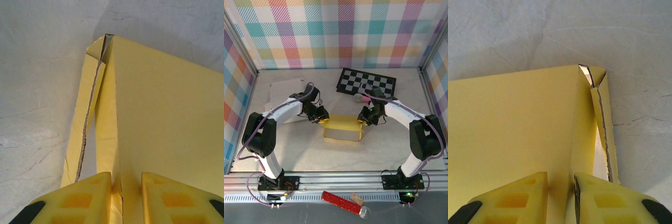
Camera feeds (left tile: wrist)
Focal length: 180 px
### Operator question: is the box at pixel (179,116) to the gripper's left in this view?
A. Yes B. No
B

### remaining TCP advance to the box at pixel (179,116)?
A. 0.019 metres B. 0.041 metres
B

